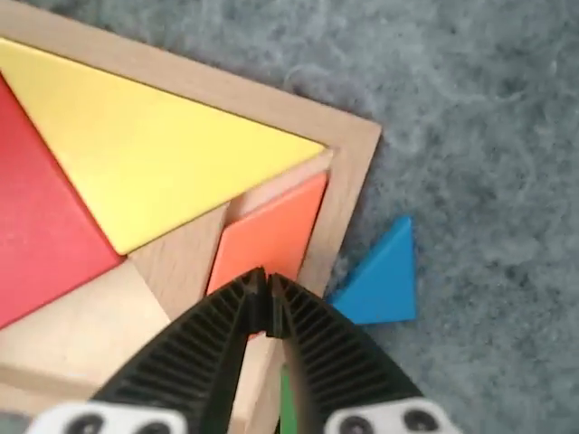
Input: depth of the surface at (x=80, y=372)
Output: 13.3 cm
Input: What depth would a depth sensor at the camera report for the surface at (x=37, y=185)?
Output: 11.6 cm
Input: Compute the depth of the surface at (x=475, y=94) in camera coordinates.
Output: 12.4 cm
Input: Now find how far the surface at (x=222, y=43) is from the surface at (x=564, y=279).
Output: 13.5 cm
